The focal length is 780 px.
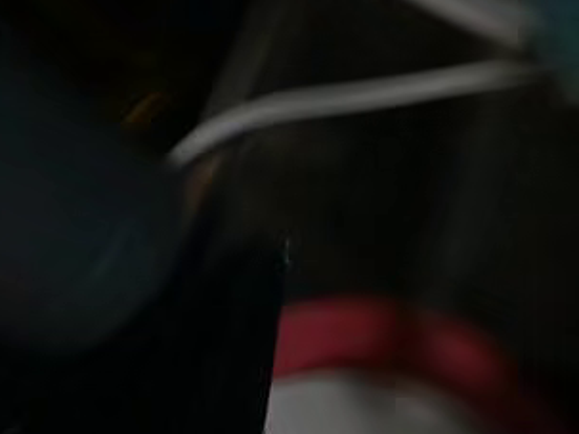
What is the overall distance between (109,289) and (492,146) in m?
0.260

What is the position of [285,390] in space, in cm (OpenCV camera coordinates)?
(0.0, 5.7, 27.2)

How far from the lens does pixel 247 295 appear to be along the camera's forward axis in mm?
95

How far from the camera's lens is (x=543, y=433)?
218mm

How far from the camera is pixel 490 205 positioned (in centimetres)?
48.4

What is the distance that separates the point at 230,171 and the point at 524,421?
227 millimetres

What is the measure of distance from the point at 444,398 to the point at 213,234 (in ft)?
0.621

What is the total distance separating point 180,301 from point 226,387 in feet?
0.039

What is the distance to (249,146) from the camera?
414 millimetres

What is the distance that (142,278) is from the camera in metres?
0.373

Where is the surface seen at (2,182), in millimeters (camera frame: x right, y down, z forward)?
(-113, -15, 330)

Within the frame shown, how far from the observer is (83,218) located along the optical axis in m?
0.351

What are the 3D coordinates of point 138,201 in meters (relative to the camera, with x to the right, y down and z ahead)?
(-0.066, -0.008, 0.363)

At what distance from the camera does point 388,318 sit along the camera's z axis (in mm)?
266

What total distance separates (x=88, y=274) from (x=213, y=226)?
68 mm

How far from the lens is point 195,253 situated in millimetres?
397

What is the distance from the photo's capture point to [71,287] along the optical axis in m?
0.364
